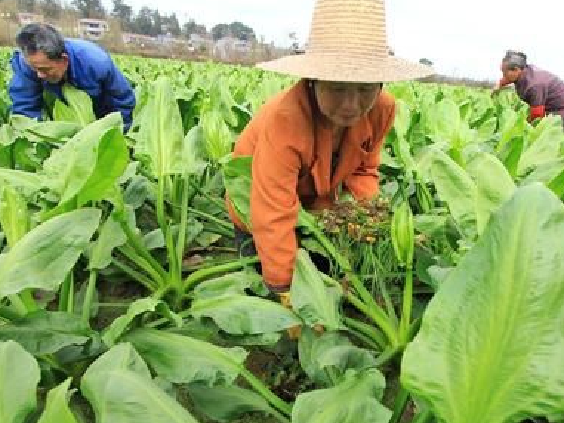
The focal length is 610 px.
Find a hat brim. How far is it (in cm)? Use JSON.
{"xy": [348, 68], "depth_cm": 124.1}
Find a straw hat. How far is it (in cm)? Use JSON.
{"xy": [348, 40], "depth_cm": 126.5}
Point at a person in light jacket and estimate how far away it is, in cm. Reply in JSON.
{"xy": [321, 123], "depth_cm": 150.5}
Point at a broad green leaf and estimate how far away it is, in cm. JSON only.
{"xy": [505, 327], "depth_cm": 72.8}
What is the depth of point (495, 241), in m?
0.724
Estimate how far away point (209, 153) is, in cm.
190.4
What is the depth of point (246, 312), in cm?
124.6
